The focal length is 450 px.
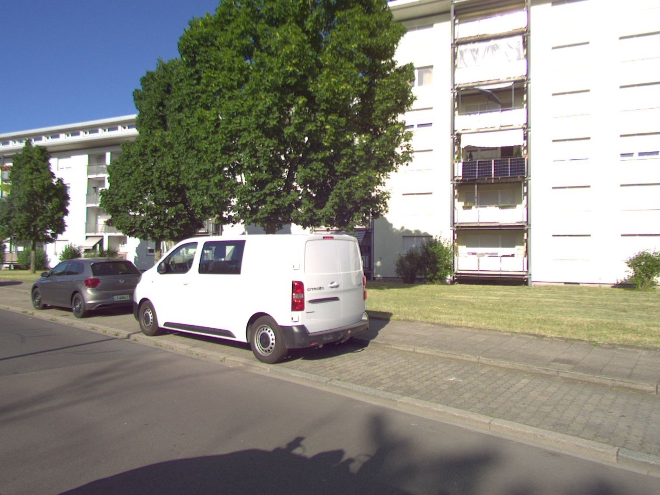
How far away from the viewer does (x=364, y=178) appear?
44.0 feet

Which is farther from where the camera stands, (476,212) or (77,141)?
(77,141)

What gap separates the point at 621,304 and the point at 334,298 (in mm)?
10990

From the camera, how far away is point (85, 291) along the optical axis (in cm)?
1062

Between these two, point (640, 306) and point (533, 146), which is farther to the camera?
point (533, 146)

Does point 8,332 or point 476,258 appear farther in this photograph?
point 476,258

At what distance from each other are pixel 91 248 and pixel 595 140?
40798 mm

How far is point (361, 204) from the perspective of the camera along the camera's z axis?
48.7 feet

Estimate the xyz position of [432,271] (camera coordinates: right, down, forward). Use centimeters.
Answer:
(527, 118, 2330)

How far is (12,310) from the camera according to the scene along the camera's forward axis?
1245 cm

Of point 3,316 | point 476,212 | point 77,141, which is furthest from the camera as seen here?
point 77,141

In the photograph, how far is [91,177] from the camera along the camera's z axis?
139 feet

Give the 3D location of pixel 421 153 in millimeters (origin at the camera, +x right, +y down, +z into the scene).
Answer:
(6076, -6092, 29891)

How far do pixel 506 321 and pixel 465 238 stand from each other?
67.0ft

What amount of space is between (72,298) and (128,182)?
12.2 metres

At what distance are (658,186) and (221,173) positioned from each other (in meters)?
24.2

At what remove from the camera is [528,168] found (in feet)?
85.4

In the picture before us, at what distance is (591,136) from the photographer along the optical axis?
26.3m

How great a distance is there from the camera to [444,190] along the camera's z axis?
29.1 meters

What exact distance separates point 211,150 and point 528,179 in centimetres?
1959

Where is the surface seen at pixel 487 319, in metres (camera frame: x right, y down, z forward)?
(3.26, 1.44, 9.46)

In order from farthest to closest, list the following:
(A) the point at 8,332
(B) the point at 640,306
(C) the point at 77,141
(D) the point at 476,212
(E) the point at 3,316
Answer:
(C) the point at 77,141 > (D) the point at 476,212 > (B) the point at 640,306 > (E) the point at 3,316 > (A) the point at 8,332

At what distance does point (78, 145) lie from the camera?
1642 inches
